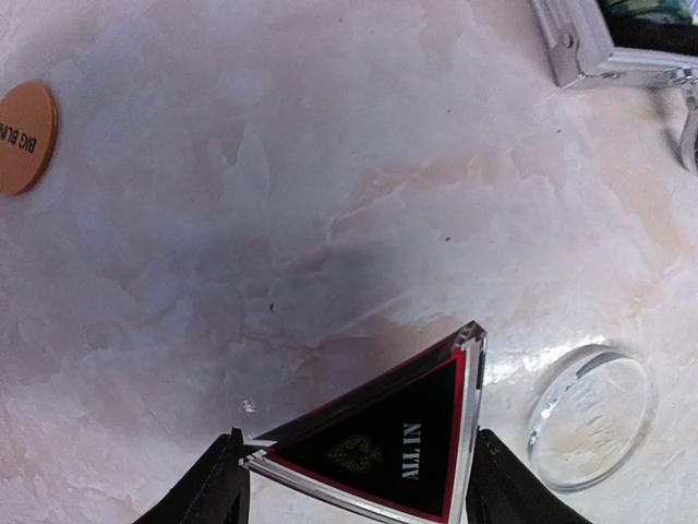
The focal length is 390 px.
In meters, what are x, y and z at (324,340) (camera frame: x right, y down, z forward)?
(-0.008, 0.025, 0.122)

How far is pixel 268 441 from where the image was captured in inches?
3.54

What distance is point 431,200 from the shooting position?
118mm

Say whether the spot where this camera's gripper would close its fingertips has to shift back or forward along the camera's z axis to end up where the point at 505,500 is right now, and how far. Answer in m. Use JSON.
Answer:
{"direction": "back", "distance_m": 0.029}

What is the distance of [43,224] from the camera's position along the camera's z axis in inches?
4.67

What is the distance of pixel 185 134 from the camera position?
0.116 metres

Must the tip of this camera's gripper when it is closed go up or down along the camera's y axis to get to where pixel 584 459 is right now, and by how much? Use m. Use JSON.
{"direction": "down", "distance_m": 0.032}

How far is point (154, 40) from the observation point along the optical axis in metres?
0.112

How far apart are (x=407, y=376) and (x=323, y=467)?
0.105 feet

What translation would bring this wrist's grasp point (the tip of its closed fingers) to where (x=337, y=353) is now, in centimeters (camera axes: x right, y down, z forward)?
(-0.5, -2.2, 2.9)

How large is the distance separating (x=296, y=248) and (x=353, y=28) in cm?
7.6

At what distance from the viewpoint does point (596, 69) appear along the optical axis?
9.1cm

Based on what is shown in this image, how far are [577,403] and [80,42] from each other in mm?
245

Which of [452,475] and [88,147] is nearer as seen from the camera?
[452,475]

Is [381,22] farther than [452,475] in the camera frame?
Yes

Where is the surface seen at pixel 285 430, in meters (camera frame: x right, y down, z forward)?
(-0.016, 0.042, 0.090)

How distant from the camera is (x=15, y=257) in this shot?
120 millimetres

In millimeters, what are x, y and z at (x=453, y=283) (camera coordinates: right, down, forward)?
(33, 6, 121)

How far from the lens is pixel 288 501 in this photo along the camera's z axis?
12.9cm

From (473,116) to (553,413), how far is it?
0.111 meters

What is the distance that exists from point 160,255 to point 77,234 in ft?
0.127

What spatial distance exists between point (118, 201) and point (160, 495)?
0.396ft

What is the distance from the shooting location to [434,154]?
0.383 ft

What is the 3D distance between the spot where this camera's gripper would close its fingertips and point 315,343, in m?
0.040
